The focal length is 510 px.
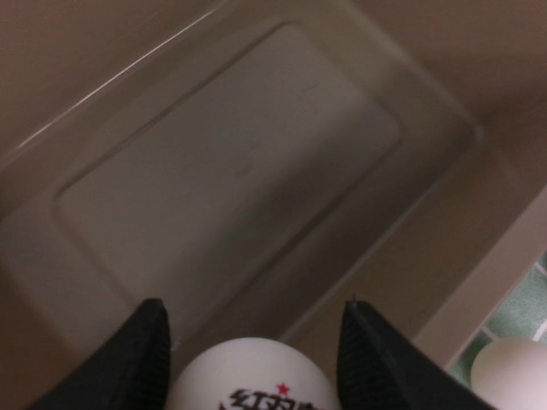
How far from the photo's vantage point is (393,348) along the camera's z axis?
0.307 ft

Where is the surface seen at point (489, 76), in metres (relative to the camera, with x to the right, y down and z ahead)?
(0.125, -0.074, 0.308)

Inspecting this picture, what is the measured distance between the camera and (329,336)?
0.232 metres

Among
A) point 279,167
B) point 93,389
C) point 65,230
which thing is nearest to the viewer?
point 93,389

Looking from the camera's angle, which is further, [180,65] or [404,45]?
[404,45]

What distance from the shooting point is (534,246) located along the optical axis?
192 millimetres

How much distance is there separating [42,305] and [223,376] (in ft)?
0.613

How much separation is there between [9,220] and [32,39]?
0.090m

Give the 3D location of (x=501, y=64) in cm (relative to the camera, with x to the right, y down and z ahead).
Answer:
(12.8, -7.9, 30.1)

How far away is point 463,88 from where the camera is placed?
0.318 meters

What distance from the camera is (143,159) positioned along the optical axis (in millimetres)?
277

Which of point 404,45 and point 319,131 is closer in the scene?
point 319,131

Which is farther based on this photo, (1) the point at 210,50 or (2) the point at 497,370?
(1) the point at 210,50

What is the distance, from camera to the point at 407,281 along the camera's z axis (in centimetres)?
22.1

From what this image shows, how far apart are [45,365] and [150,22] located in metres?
0.184

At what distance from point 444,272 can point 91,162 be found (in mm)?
185

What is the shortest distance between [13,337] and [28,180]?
9.2 cm

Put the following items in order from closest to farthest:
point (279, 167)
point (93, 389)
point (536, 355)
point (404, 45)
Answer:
point (93, 389), point (536, 355), point (279, 167), point (404, 45)

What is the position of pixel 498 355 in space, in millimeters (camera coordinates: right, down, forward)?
(103, 69, 243)

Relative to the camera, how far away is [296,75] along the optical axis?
1.010 ft

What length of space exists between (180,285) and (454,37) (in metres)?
0.214

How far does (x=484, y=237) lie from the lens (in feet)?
0.658

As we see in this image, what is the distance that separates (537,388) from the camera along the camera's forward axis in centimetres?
23.3
